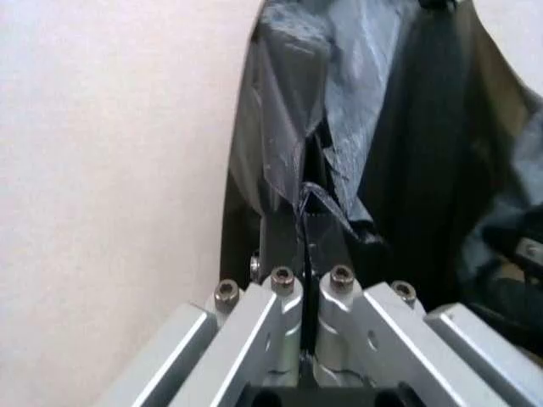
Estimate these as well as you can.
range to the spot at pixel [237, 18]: 21.6 centimeters
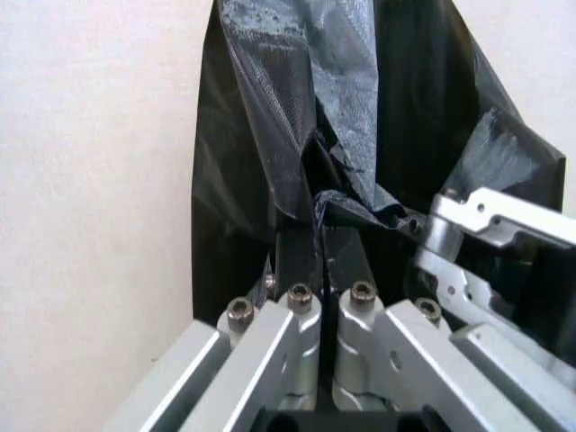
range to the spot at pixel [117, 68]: 20.8 centimeters
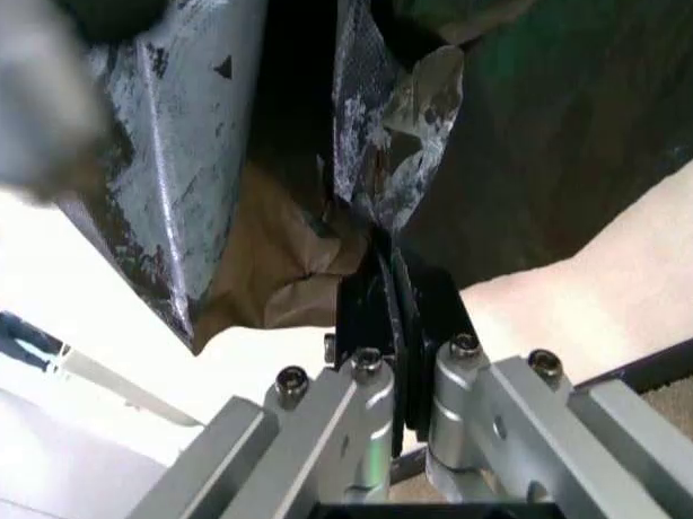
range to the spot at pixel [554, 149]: 23.3 centimeters
